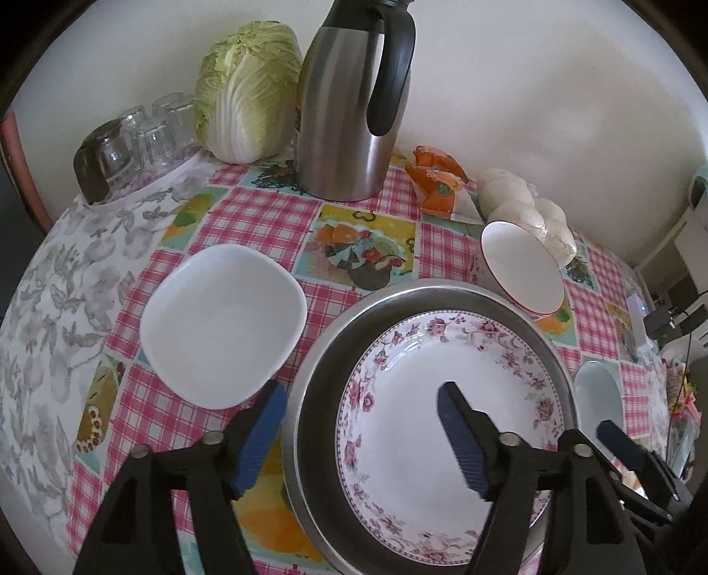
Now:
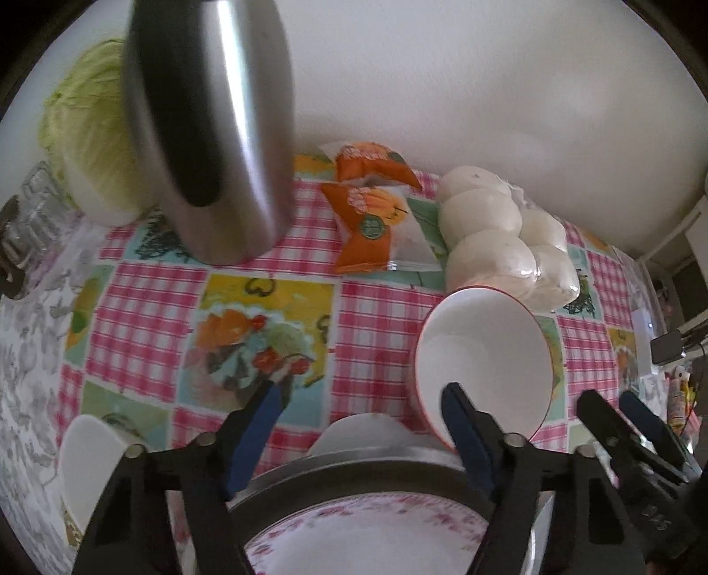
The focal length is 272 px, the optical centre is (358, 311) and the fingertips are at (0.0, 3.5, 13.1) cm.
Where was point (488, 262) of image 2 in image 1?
[513, 215]
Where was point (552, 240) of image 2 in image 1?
[555, 216]
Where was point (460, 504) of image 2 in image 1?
[520, 338]
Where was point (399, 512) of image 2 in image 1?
[479, 349]
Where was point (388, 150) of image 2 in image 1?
[446, 153]
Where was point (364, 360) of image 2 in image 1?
[438, 267]
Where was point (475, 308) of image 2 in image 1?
[509, 234]
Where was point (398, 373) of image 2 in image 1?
[460, 279]
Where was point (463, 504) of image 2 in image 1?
[523, 340]
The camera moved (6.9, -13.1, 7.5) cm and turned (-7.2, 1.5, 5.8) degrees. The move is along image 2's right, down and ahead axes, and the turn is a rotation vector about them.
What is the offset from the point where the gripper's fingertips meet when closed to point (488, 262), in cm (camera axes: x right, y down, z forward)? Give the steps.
Match in image 1: (513, 215)
Lens distortion: too large to triangulate
Estimated depth ≈ 18.4 cm
Right of the camera ≈ 9.6 cm
Down from the camera ≈ -3.6 cm
From the fingertips = (right, down, depth) - fingertips = (9.6, -3.6, 18.4) - (0.0, 3.5, 13.1) = (9.6, -7.1, 5.3) cm
Is that point where the fingertips would close? no
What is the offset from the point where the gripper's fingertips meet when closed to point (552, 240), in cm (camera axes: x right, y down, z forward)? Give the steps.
Match in image 1: (555, 216)
Lens distortion: too large to triangulate
Estimated depth ≈ 20.4 cm
Right of the camera ≈ 18.4 cm
Down from the camera ≈ -6.7 cm
From the fingertips = (right, down, depth) - fingertips = (18.4, -6.7, 20.4) - (0.0, 3.5, 13.1) = (18.4, -10.2, 7.3) cm
Is that point where the fingertips would close? no
